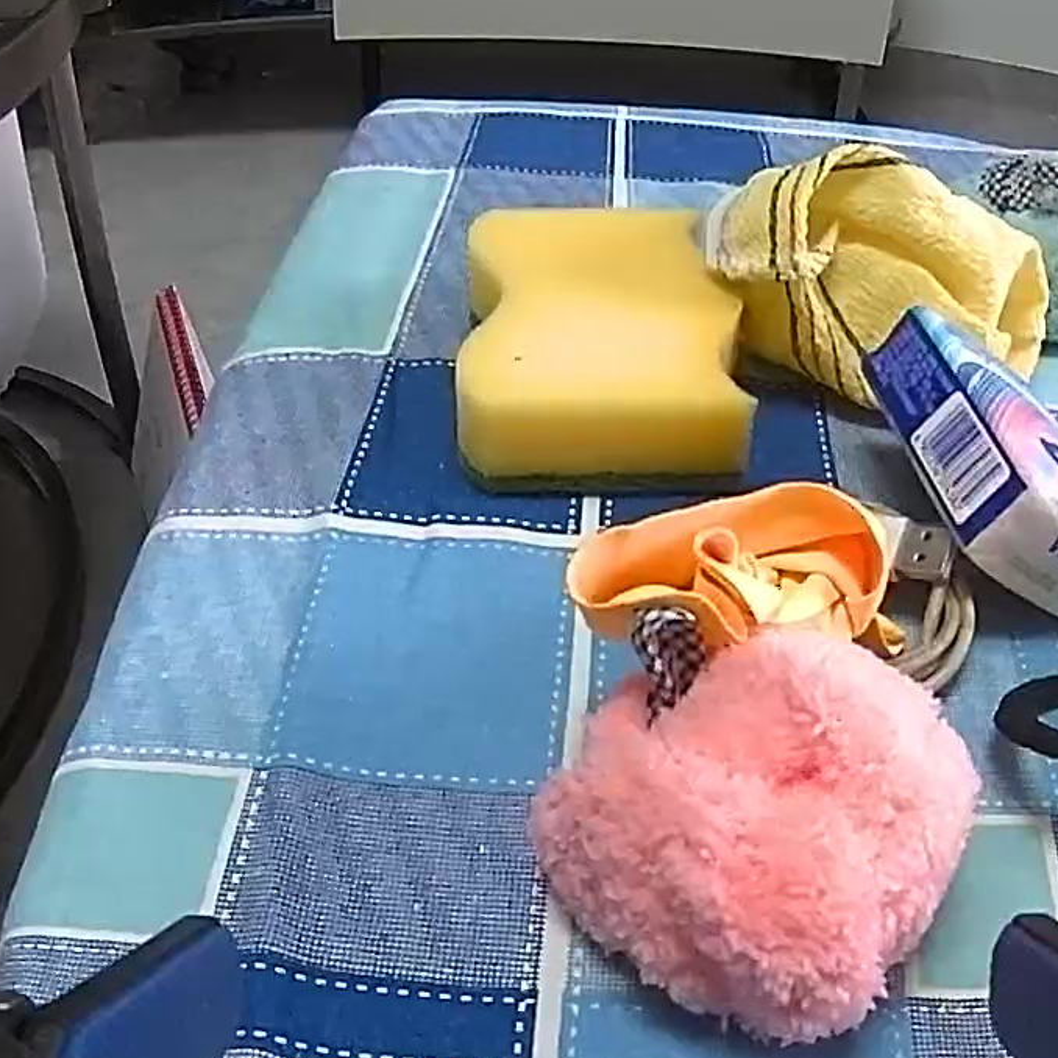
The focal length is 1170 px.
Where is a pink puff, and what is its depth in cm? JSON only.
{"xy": [759, 846], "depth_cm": 15.7}
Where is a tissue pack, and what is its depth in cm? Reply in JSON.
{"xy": [993, 451], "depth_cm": 21.6}
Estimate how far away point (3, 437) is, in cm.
80.9
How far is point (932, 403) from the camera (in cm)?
23.4
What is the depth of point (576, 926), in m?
0.18
